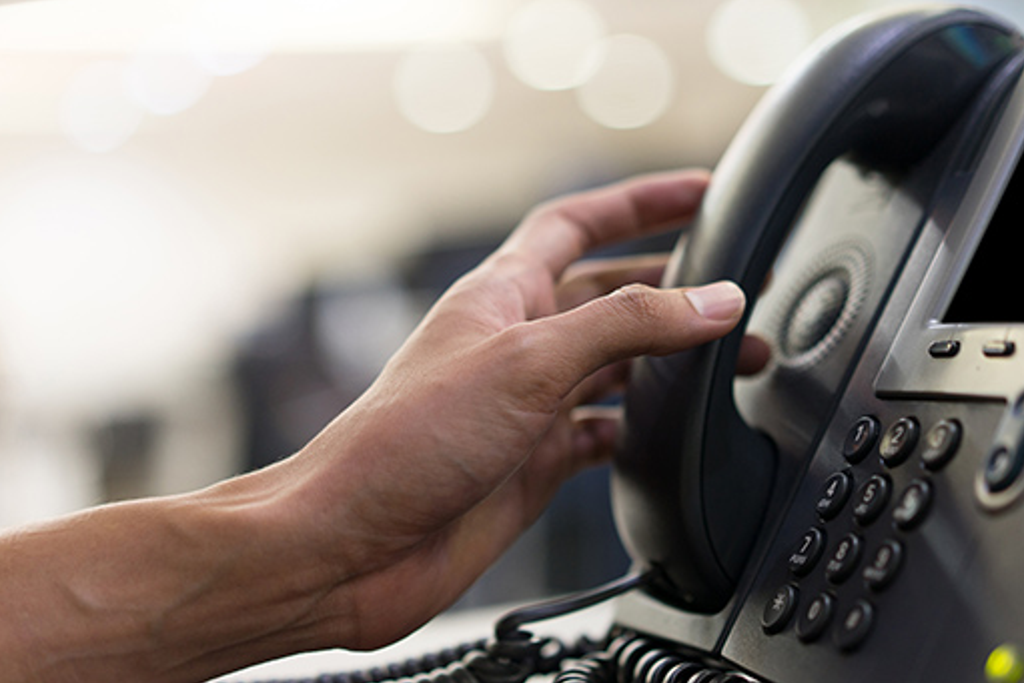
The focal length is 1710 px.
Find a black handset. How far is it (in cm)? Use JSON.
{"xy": [740, 243], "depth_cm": 54.7}
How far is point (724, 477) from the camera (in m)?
0.523
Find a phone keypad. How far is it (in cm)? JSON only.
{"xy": [854, 531], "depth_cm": 46.2}
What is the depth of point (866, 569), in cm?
44.6
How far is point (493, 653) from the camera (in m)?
0.547
